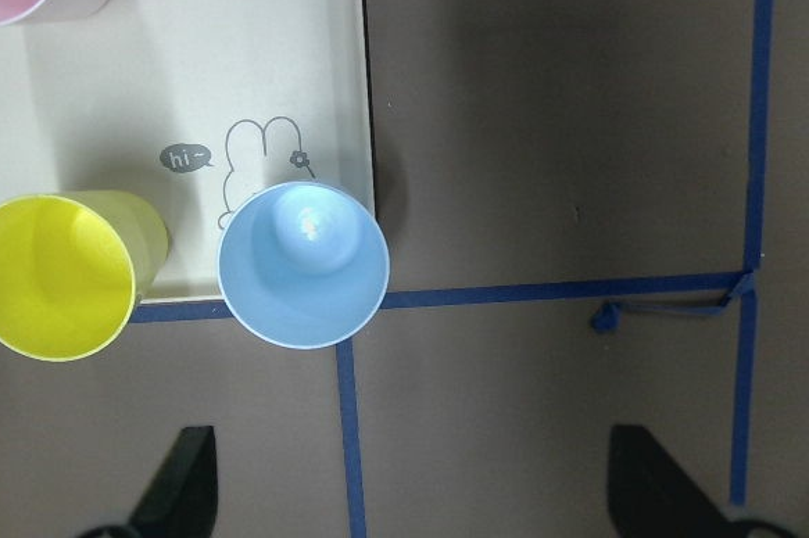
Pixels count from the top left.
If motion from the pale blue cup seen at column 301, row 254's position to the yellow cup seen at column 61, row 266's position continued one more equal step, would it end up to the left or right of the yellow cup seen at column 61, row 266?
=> left
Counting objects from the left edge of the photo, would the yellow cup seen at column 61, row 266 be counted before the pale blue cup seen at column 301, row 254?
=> yes
